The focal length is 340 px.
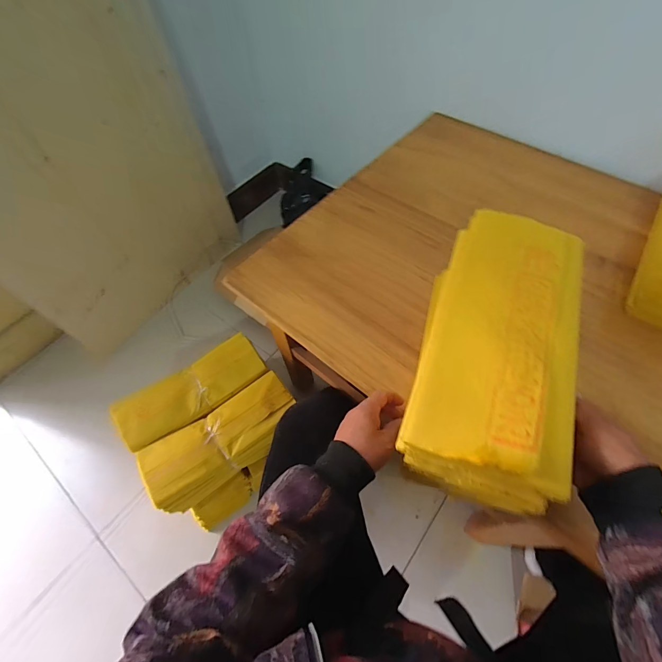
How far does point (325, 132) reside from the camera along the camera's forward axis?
116.8 cm

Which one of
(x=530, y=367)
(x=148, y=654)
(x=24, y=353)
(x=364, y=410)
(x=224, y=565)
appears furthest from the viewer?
(x=24, y=353)

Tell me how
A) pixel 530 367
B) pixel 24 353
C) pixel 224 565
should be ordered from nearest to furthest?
pixel 224 565 → pixel 530 367 → pixel 24 353

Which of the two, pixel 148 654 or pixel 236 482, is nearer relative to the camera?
pixel 148 654

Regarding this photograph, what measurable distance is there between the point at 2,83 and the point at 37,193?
201 mm

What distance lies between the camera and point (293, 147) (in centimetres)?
120.0

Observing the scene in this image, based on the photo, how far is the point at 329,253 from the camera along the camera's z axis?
1.992 ft

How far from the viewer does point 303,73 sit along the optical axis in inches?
41.72

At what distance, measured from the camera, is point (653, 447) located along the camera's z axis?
1.362 feet

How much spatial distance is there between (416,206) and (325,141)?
71.1 centimetres

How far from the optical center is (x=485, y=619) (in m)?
0.696

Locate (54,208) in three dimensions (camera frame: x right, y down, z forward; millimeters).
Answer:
(-644, -285, 798)

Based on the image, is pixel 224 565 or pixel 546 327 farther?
pixel 546 327

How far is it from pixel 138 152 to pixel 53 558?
0.973 metres

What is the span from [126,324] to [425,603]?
3.448 feet

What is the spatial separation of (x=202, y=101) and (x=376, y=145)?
1.858 ft

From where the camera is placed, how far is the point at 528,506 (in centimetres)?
32.7

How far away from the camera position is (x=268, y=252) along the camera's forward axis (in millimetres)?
608

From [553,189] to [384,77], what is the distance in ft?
2.412

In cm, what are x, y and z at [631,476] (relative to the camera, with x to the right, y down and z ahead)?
(27.2, 13.2, 31.0)

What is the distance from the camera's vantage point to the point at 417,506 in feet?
2.581

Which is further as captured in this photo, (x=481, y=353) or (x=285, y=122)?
(x=285, y=122)

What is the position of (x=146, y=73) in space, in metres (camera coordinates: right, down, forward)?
(-0.438, -0.611, 0.811)
